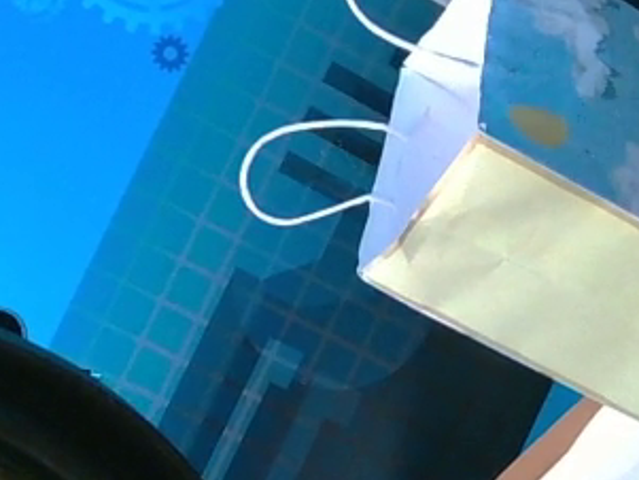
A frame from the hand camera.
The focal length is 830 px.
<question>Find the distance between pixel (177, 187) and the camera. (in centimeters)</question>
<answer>I'd estimate 69.3 centimeters.</answer>
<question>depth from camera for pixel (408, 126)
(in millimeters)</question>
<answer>About 513 millimeters.</answer>
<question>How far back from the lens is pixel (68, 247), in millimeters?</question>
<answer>It's about 665 millimeters away.</answer>
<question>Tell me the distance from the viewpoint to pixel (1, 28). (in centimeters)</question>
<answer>About 66.6 centimeters from the camera.</answer>
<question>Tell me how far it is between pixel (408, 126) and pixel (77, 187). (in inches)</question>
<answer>I get 11.6 inches.</answer>
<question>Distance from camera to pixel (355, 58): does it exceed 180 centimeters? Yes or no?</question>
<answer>no</answer>
